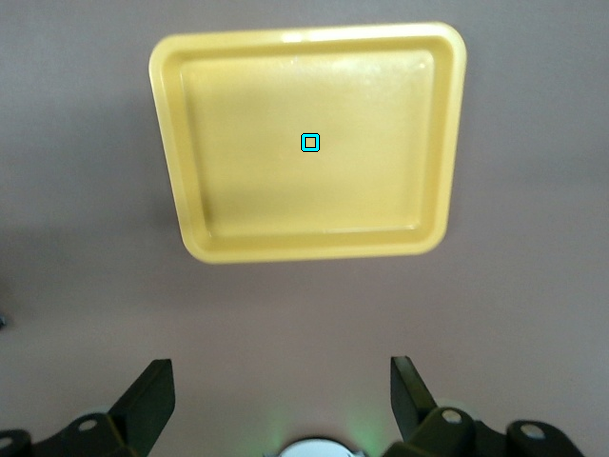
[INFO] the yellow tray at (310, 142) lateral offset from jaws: Right by 1.8cm.
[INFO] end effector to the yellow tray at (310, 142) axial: 29.4cm.
